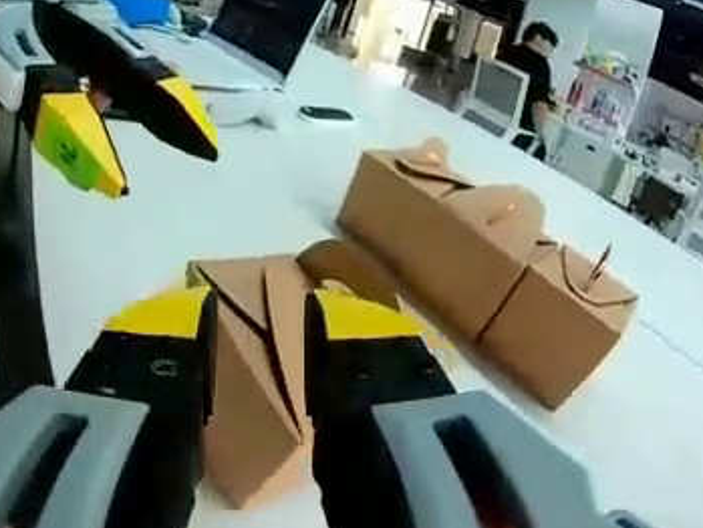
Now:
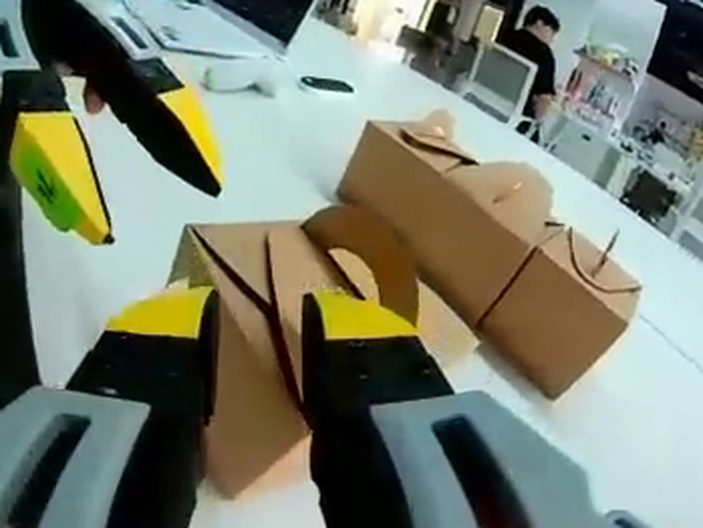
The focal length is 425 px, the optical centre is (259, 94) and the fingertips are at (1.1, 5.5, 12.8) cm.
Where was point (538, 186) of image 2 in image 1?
[531, 206]
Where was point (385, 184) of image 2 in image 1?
[382, 211]
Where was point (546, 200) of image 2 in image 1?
[539, 219]
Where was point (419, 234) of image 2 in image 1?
[415, 258]
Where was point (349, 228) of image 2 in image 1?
[342, 264]
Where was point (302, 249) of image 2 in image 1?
[296, 281]
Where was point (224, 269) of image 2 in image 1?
[224, 299]
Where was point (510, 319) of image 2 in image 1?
[507, 334]
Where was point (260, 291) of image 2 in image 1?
[258, 318]
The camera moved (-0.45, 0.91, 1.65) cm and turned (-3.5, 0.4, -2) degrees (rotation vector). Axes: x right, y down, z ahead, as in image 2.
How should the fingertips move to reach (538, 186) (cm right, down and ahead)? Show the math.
In image 1: (531, 206)
Lens distortion: too large to triangulate
Depth by eye ≈ 28.1 cm
Right of the camera ≈ 22.4 cm
Down from the camera ≈ 7.4 cm
From the fingertips = (right, down, depth) − fingertips = (22.4, 7.4, 28.1) − (1.1, 5.5, 12.8) = (21.3, 1.9, 15.3) cm
Would the fingertips close on that exact spot? no
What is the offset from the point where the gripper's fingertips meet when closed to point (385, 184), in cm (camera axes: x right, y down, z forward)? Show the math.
In image 1: (382, 211)
Lens distortion: too large to triangulate
Depth by eye ≈ 35.6 cm
Right of the camera ≈ 11.1 cm
Down from the camera ≈ 7.9 cm
From the fingertips = (right, down, depth) − fingertips = (11.1, 7.9, 35.6) − (1.1, 5.5, 12.8) = (10.0, 2.4, 22.8) cm
Would the fingertips close on that exact spot? no
